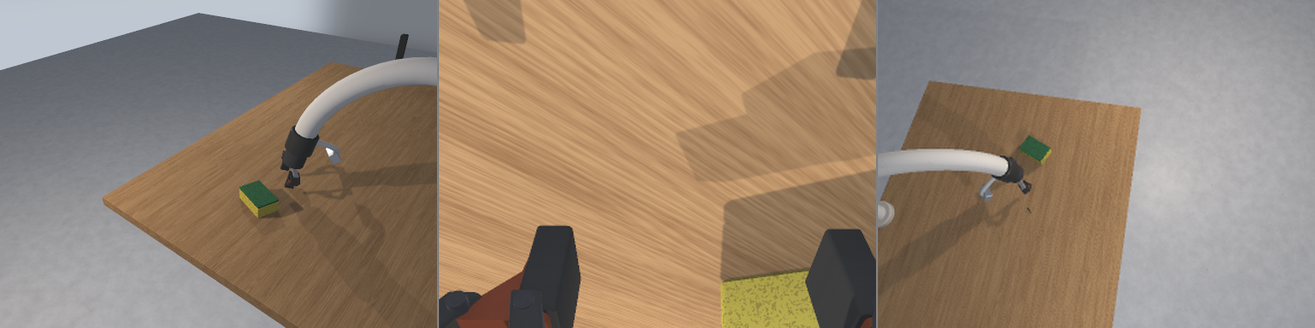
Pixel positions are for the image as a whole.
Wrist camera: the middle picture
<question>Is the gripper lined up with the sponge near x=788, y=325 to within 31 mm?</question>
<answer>No</answer>
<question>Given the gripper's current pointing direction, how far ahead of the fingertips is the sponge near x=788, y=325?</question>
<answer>1.6 cm more.</answer>
